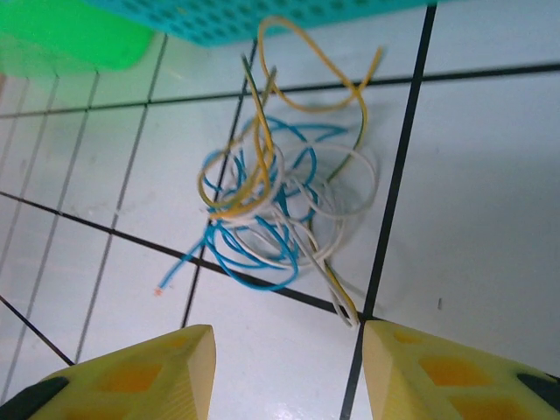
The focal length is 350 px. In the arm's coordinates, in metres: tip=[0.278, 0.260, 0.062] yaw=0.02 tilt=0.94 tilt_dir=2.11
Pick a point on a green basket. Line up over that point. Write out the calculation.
Green basket: pixel (49, 37)
Spot straight below the gripper: (362, 335)
Error right in the image ≈ -0.165 m
Error up in the image ≈ 0.182 m
Image right, in the arm's axes = (cos(yaw), sin(yaw)) = (cos(0.02), sin(0.02)) = (1.000, 0.020)
Image up, in the arm's axes = (-sin(yaw), cos(yaw)) = (-0.020, 1.000)
Move = error right × image right + error up × image up = -0.165 × (1.000, 0.020) + 0.182 × (-0.020, 1.000) = (-0.169, 0.179) m
Target = tip + move = (0.278, 0.260) + (-0.169, 0.179) = (0.109, 0.439) m
Length of the move = √((-0.169)² + 0.179²) = 0.246 m
Lined up before moving (within 0.02 m)? 0.246 ≥ 0.02, so no
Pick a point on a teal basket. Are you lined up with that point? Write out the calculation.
Teal basket: pixel (206, 22)
Spot straight below the gripper: (362, 335)
Error right in the image ≈ -0.057 m
Error up in the image ≈ 0.157 m
Image right, in the arm's axes = (cos(yaw), sin(yaw)) = (cos(0.02), sin(0.02)) = (1.000, 0.020)
Image up, in the arm's axes = (-sin(yaw), cos(yaw)) = (-0.020, 1.000)
Move = error right × image right + error up × image up = -0.057 × (1.000, 0.020) + 0.157 × (-0.020, 1.000) = (-0.060, 0.156) m
Target = tip + move = (0.278, 0.260) + (-0.060, 0.156) = (0.218, 0.416) m
Length of the move = √((-0.060)² + 0.156²) = 0.167 m
Lined up (within 0.02 m)? 0.167 ≥ 0.02, so no
